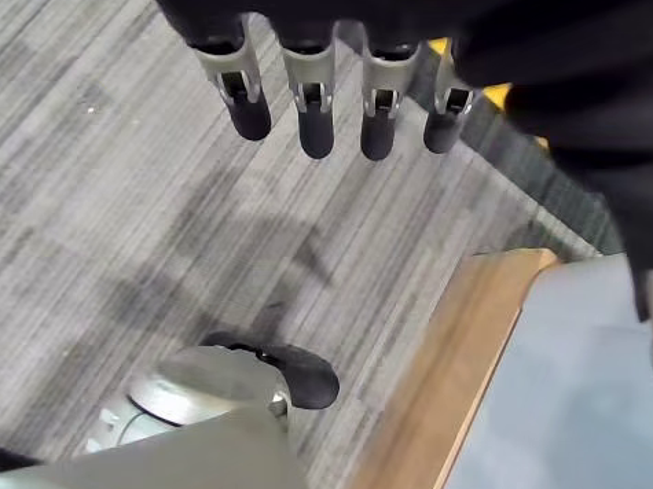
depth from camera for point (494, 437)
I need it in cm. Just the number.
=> 45.4
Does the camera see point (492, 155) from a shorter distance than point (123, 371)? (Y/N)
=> N
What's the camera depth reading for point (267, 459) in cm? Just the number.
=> 24.1
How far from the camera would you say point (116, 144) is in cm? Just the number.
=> 53.6
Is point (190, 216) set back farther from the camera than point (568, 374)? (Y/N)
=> Y
